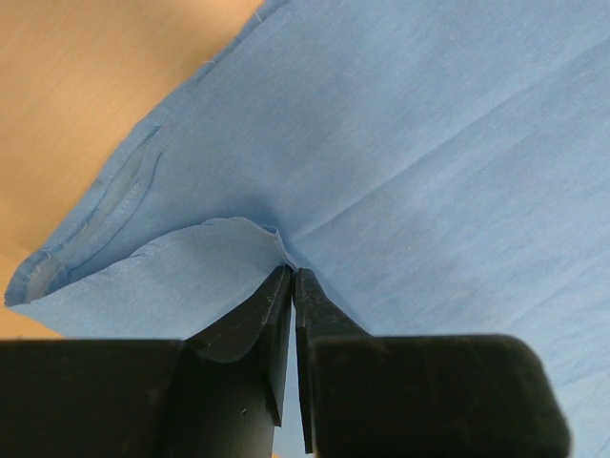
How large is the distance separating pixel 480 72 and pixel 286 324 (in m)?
0.121

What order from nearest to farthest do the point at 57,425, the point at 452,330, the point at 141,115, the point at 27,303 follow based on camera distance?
the point at 57,425, the point at 141,115, the point at 27,303, the point at 452,330

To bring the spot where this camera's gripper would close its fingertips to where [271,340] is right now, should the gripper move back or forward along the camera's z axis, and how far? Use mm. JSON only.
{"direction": "back", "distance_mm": 68}

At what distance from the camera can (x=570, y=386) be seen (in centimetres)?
22.4

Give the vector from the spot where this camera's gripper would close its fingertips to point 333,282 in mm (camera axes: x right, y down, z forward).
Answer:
(18, 6, 26)

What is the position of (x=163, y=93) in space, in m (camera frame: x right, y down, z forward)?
(-0.052, -0.051, 0.134)

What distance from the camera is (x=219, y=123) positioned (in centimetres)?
13.9

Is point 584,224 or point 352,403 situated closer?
point 352,403

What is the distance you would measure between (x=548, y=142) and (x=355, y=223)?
89mm

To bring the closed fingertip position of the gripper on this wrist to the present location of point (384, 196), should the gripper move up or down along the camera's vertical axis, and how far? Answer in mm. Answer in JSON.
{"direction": "up", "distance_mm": 33}

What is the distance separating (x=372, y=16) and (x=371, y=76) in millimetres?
20

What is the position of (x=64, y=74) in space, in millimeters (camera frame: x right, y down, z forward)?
(-85, -55, 128)

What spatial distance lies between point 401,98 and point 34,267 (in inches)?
6.53

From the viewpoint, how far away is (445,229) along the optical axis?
169mm

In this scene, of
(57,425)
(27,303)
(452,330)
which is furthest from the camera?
(452,330)

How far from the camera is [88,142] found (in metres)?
0.139

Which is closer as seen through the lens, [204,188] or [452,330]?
[204,188]

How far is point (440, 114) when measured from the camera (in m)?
0.147

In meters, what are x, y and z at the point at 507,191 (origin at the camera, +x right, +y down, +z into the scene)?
(0.089, -0.019, 0.165)

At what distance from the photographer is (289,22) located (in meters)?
0.128

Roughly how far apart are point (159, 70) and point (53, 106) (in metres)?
0.041

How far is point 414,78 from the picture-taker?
14.0 centimetres

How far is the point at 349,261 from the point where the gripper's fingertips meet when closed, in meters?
0.033

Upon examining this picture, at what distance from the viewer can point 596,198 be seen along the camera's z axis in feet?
0.560

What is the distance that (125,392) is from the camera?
3.1cm

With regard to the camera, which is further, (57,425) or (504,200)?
(504,200)

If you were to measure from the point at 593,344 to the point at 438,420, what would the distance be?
242mm
